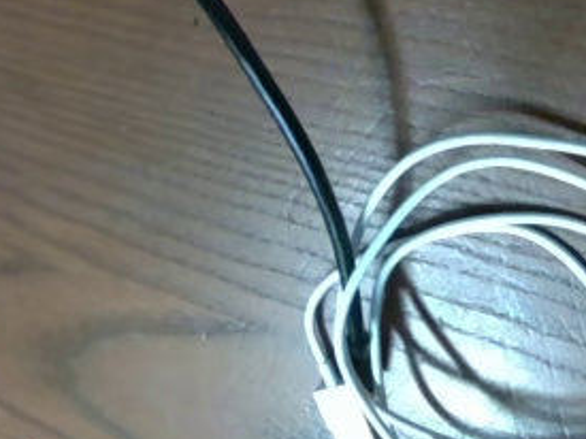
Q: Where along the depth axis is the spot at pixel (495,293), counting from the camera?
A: 184 millimeters
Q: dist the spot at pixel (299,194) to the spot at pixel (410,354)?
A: 57 millimeters
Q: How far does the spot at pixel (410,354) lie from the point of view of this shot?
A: 201 millimeters
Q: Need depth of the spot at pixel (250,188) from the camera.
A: 207 millimeters
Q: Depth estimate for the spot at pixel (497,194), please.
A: 175 millimeters
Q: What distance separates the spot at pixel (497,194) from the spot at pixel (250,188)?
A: 73 millimeters
